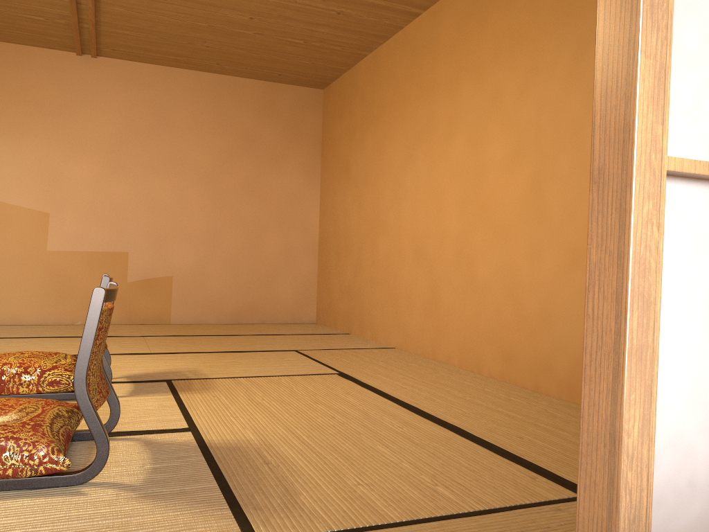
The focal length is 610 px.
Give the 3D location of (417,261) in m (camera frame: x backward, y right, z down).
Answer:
(-4.49, 0.46, -0.12)

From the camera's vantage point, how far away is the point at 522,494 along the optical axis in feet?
5.65

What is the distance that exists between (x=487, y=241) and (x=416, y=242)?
2.95 ft

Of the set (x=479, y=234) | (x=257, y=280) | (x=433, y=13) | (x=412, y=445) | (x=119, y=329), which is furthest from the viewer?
(x=257, y=280)

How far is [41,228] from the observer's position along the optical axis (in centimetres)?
558

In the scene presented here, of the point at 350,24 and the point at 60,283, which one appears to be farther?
the point at 60,283

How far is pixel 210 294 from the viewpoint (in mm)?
6163

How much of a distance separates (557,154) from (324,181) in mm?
3603

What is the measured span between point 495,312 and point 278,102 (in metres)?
3.80

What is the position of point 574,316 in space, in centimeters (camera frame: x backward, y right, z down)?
(-299, 107, 19)

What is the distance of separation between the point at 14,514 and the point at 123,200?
4.75 meters

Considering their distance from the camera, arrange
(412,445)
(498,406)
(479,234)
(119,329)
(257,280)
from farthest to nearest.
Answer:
(257,280)
(119,329)
(479,234)
(498,406)
(412,445)

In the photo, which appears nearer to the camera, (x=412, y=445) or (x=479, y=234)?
(x=412, y=445)

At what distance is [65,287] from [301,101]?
2.98 metres

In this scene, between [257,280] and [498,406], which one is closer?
[498,406]

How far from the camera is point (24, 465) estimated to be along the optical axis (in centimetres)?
161

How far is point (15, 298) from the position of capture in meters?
5.51

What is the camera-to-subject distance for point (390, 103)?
16.4 feet

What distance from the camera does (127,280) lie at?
5.86 meters

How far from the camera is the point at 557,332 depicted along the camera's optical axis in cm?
309

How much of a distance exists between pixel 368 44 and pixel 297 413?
12.0ft

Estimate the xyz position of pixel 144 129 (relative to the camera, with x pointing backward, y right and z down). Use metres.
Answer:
(-5.88, -2.01, -1.43)

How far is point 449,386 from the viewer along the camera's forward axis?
3.28 meters
